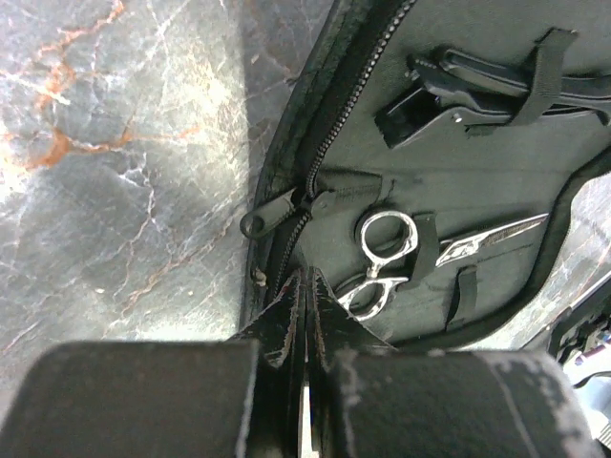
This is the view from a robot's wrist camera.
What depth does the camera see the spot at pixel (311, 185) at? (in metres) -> The estimated depth of the spot at pixel (311, 185) from the camera is 0.13 metres.
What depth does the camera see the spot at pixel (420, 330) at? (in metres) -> The estimated depth of the spot at pixel (420, 330) from the camera is 0.22 metres.
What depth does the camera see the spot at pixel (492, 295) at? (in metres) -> The estimated depth of the spot at pixel (492, 295) from the camera is 0.25 metres.
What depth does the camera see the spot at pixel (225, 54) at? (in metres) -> The estimated depth of the spot at pixel (225, 54) from the camera is 0.11 metres.
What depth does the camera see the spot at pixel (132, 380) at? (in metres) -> The estimated depth of the spot at pixel (132, 380) from the camera is 0.03 metres.
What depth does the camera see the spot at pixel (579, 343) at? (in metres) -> The estimated depth of the spot at pixel (579, 343) from the camera is 0.37 metres.
